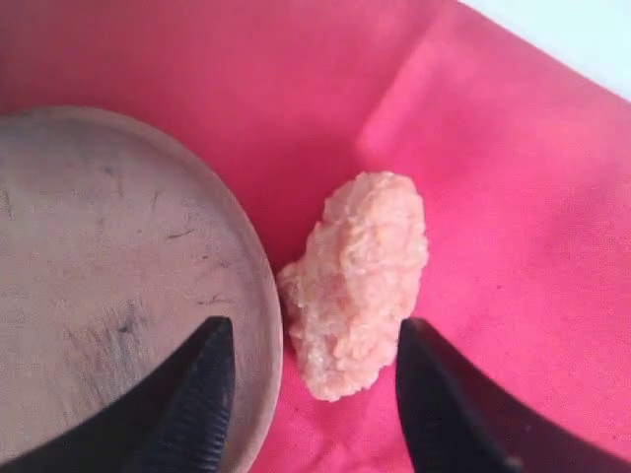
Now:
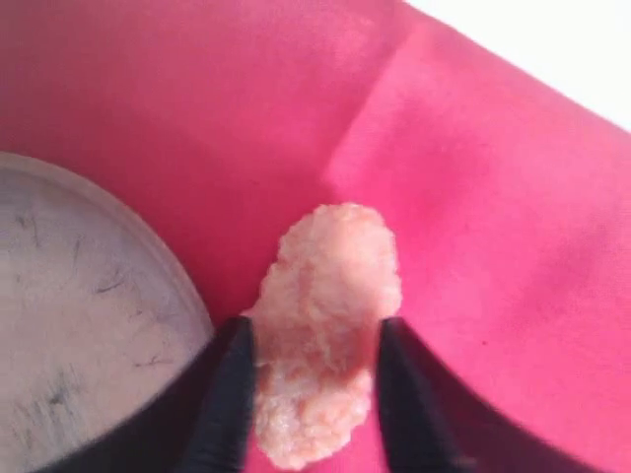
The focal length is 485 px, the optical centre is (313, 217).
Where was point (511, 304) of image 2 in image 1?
[522, 252]
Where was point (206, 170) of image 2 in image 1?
[258, 136]
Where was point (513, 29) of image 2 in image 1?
[529, 12]
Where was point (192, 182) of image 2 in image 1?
[246, 146]
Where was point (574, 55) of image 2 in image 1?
[583, 35]
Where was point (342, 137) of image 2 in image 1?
[377, 107]
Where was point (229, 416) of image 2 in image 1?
on the gripper
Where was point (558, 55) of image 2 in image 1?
[569, 35]
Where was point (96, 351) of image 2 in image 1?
[163, 289]
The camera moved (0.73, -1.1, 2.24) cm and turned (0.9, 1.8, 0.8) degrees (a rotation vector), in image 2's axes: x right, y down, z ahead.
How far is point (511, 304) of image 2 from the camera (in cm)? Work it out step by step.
Same point in image 1: (522, 252)
Lens distortion: small
Without the rotation = (522, 252) rotated by (-0.9, -1.8, -0.8) degrees = (505, 256)
Disparity in y = 256 - 304 = -48 px
Pixels from centre = 256 - 217 = 39 px
Depth = (focal length × move down - pixels from centre × move ahead) / disparity = (485 × (-1.1) - 39 × 2.24) / (-48) = (-533.5 - 87.36) / (-48) = -620.86 / (-48) = 12.9 cm
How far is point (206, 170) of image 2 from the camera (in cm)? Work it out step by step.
Same point in image 1: (258, 136)
Lens distortion: small
Without the rotation = (258, 136) rotated by (-0.9, -1.8, -0.8) degrees = (242, 144)
Disparity in x = 242 - 206 = 36 px
Pixels from centre = 242 - 313 = -71 px
Depth = (focal length × move right - pixels from centre × move ahead) / disparity = (485 × 0.73 - (-71) × 2.24) / 36 = (354.05 - (-159.04)) / 36 = 513.09 / 36 = 14.3 cm
